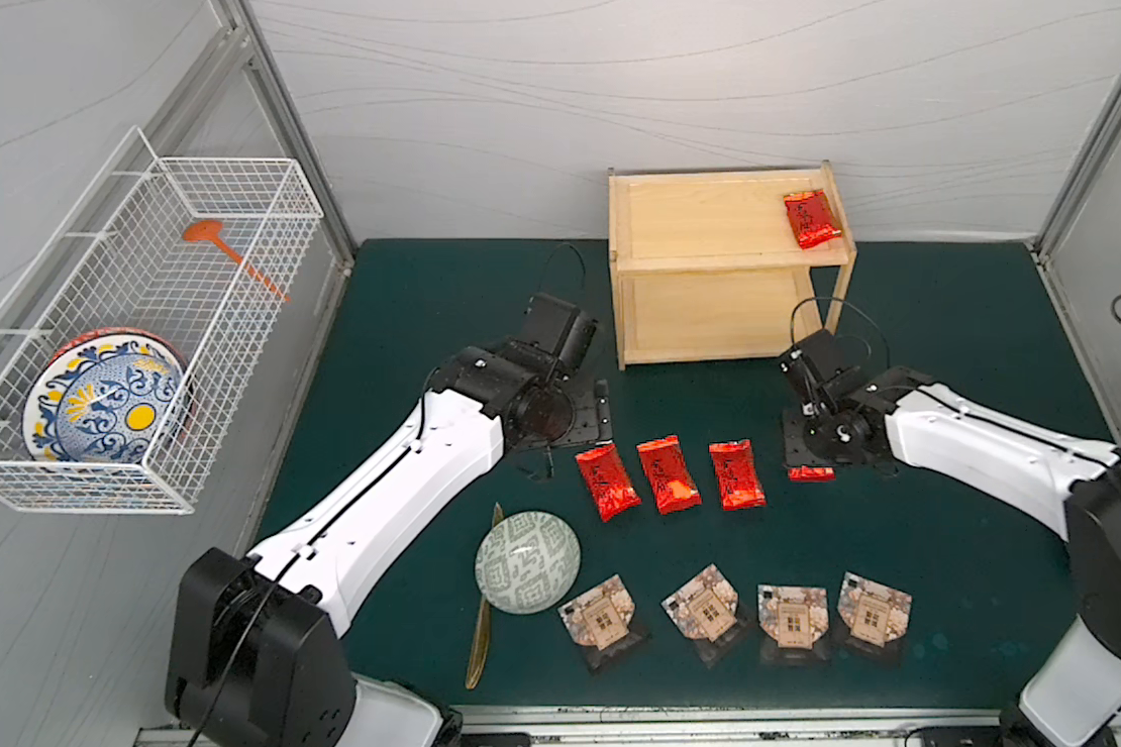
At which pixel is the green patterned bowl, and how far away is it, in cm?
(526, 563), 88.3 cm
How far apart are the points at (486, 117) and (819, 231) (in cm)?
51.3
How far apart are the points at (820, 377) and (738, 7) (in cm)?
50.5
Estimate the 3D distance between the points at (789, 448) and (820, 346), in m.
0.148
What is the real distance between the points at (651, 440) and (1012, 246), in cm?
72.7
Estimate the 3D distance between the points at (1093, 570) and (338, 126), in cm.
107.7
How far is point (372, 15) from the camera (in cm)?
96.6
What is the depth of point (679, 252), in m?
0.937
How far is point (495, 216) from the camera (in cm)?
120.4
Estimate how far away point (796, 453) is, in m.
0.830
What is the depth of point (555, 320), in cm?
64.4
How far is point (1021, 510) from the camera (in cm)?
55.1
